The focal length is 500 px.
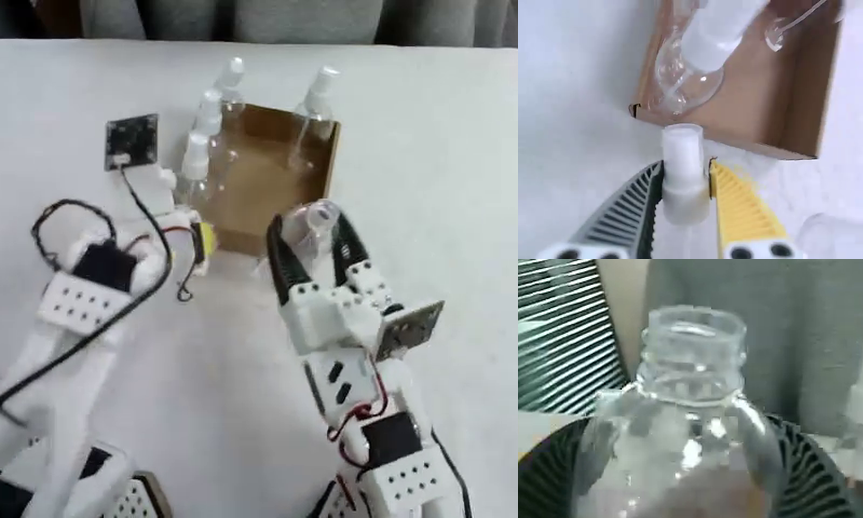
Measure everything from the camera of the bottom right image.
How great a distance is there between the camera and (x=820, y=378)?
52.0cm

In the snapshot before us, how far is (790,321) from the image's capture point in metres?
0.514

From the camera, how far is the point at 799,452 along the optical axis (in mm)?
109

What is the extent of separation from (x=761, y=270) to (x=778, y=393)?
14.2 centimetres

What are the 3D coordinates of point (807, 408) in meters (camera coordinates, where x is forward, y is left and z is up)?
(0.547, -0.126, -0.022)

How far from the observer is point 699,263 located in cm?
54.1

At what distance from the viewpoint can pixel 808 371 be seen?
526mm

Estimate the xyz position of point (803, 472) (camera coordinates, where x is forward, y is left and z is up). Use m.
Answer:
(0.104, -0.023, -0.017)

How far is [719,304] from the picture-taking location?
0.548 meters

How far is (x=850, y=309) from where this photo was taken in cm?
47.8

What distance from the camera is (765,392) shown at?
1.875 feet

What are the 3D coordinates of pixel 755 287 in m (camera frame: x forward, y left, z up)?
(0.518, -0.068, 0.105)

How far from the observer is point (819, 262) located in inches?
18.64

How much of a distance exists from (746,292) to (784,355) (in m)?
0.078
